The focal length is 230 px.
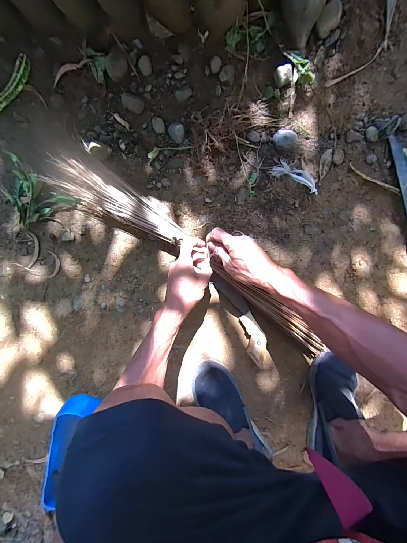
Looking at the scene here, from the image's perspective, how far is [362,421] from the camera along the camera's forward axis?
46.9cm

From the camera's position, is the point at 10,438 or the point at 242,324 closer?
the point at 242,324

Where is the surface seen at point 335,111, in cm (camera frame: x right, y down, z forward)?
(30.5, -37.0, 54.1)

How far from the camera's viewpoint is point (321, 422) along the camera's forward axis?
0.507m

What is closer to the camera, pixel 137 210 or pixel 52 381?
pixel 137 210

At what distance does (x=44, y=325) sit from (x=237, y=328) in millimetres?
482

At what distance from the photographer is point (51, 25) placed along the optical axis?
481mm

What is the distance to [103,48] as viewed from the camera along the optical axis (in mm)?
502

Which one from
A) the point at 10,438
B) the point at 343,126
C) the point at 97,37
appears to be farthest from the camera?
the point at 10,438

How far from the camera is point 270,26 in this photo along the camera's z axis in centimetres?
48.6

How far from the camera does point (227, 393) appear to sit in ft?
1.758

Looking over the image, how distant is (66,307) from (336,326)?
58.8 centimetres

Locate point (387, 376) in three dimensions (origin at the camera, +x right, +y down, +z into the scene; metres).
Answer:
(0.226, 0.128, 0.286)

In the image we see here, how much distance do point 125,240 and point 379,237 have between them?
0.619 meters

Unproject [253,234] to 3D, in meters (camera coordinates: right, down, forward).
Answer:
(0.126, -0.092, 0.584)

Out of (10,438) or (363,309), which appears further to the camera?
(10,438)

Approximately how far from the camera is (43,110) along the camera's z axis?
1.756 feet

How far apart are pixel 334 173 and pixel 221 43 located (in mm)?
376

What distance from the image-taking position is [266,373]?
582 millimetres

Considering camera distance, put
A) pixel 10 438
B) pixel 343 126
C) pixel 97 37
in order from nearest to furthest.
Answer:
pixel 97 37
pixel 343 126
pixel 10 438

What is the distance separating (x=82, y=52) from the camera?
50.2 centimetres

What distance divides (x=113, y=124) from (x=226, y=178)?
29.1 centimetres

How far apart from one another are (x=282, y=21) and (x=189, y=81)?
0.217m
